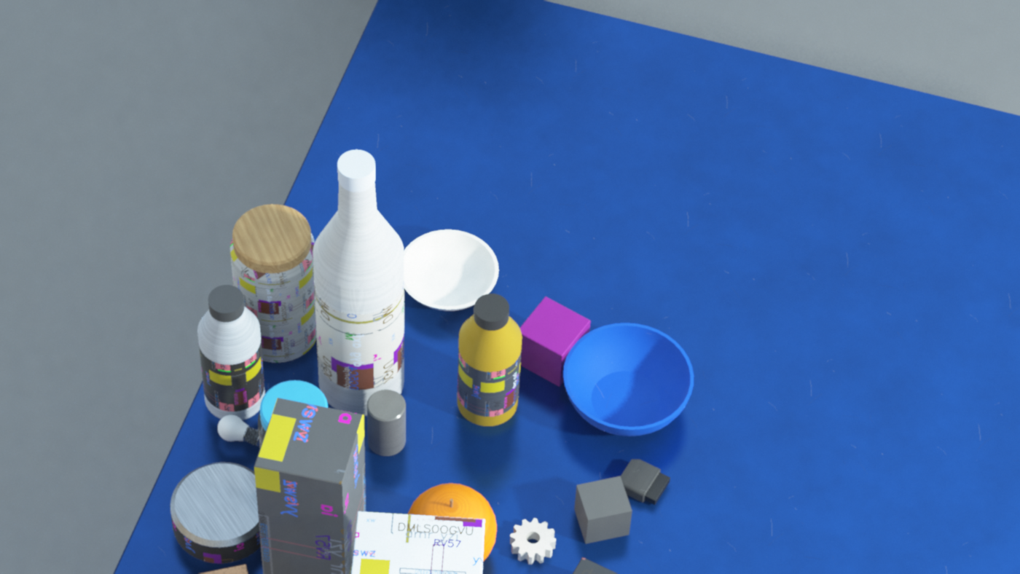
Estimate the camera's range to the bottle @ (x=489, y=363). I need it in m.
Approx. 2.19 metres.
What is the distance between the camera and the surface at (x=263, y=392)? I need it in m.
Approx. 2.26 metres.
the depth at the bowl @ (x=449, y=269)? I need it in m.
Approx. 2.36 metres.
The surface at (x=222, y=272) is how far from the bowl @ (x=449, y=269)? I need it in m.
Approx. 0.80 metres.
